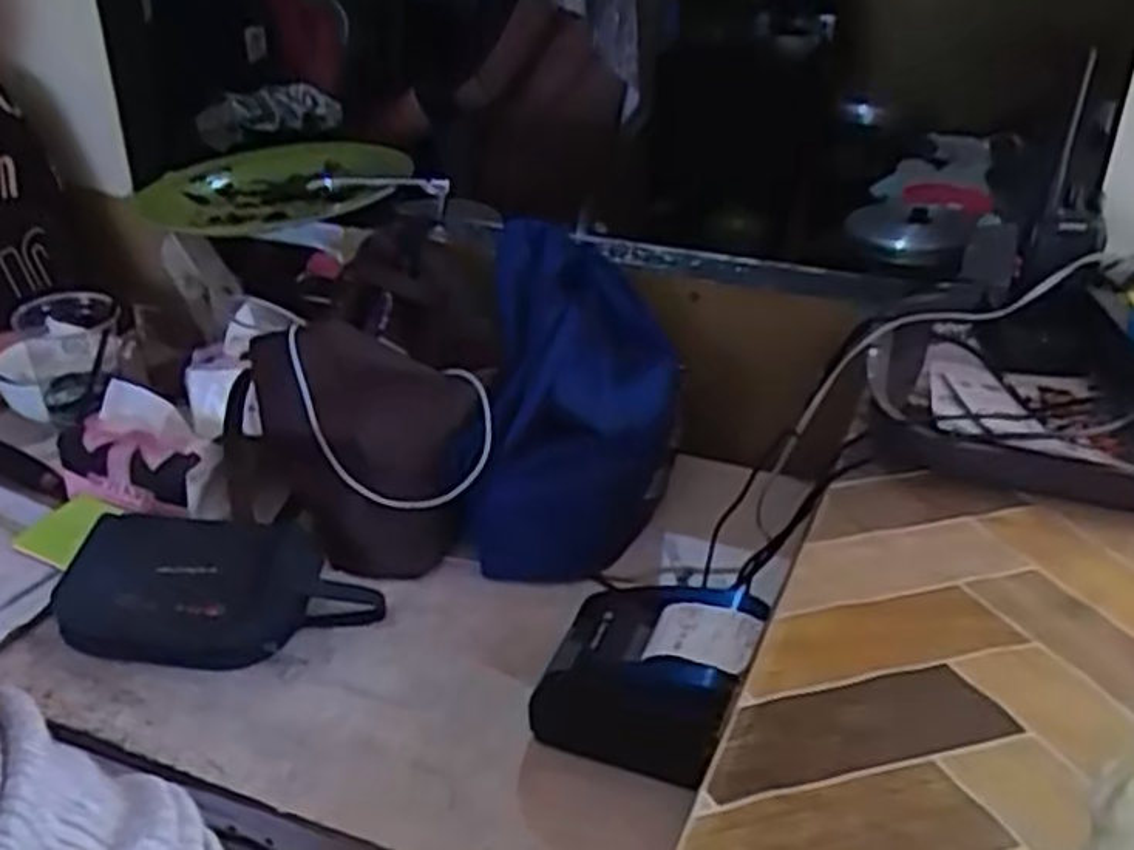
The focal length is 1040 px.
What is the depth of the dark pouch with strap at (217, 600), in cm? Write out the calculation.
Opposite edges: (55, 588), (385, 603)
True size ~ 25.3 cm
Apparent size = sqrt((385 - 55)**2 + (603 - 588)**2) = 330 px
Distance from the camera = focal length * true size / apparent size = 1040 * 25.3 / 330 = 79.7 cm
